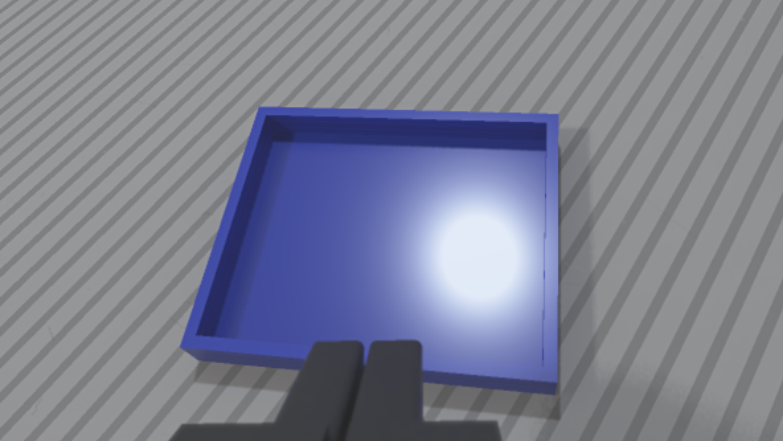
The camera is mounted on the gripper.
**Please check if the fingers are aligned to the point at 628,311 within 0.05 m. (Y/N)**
N.

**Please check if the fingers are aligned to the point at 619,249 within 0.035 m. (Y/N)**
N.

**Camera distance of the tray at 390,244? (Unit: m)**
~0.22 m.

